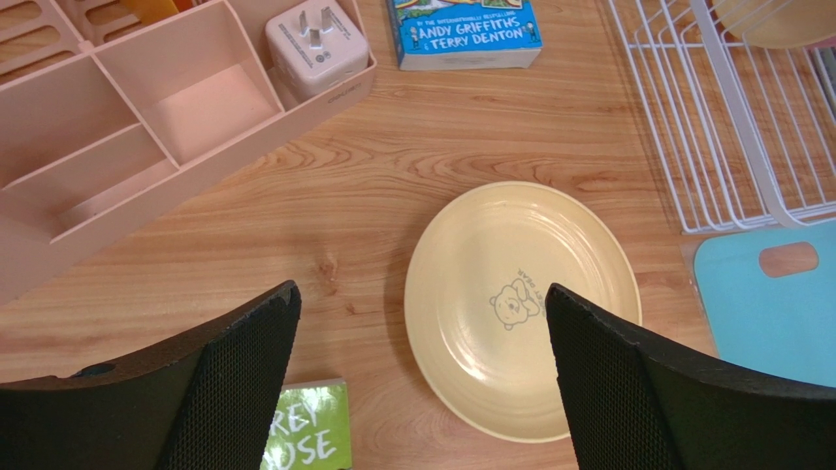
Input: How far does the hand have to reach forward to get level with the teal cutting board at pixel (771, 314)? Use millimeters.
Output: 131 millimeters
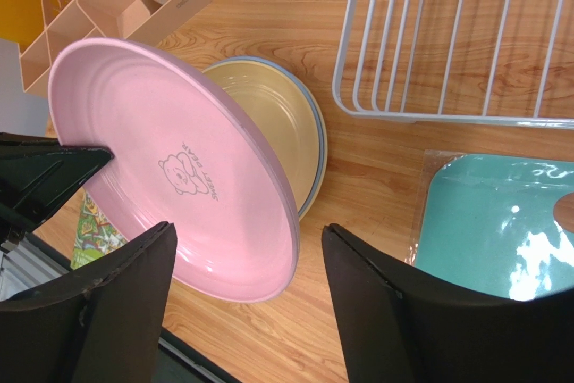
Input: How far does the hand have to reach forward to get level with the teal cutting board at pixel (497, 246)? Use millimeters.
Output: 56 millimeters
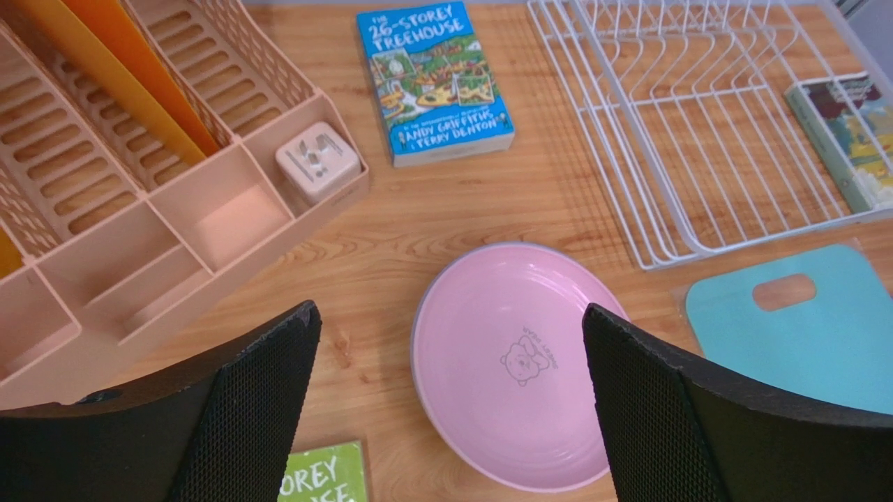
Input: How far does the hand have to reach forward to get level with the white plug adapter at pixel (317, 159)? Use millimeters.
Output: 234 millimeters
